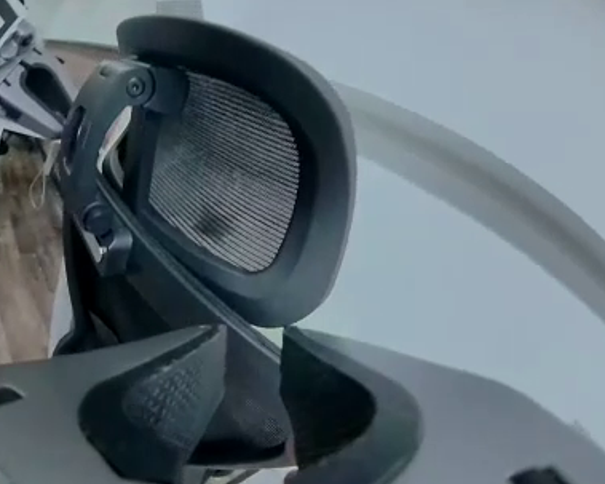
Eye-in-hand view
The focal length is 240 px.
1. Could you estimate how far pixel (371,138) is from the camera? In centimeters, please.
86.2 cm
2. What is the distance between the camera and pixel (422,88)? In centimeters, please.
65.8 cm
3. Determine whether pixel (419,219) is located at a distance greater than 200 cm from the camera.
Nope
